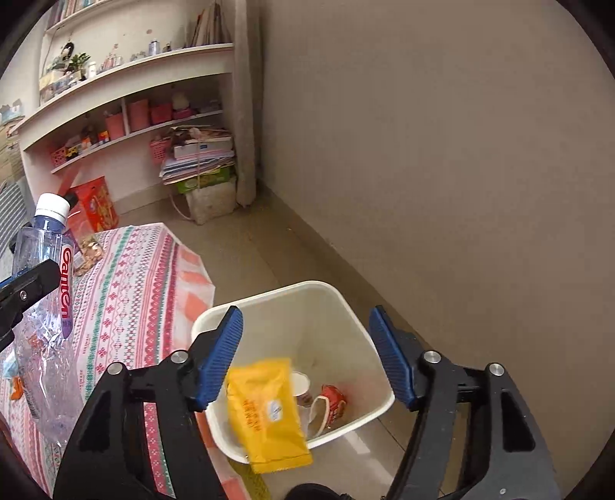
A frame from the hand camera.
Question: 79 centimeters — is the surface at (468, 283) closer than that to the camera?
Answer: Yes

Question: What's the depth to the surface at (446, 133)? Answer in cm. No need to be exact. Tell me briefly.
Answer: The surface at (446, 133) sits 31 centimeters from the camera.

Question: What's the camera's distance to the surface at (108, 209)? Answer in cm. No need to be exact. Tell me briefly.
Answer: The surface at (108, 209) has a depth from the camera of 89 centimeters.

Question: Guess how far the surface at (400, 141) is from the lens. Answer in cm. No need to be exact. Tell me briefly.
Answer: The range from the camera to the surface at (400, 141) is 40 centimeters.

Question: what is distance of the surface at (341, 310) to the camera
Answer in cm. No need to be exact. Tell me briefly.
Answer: The camera is separated from the surface at (341, 310) by 34 centimeters.

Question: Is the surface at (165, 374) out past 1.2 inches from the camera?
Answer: Yes

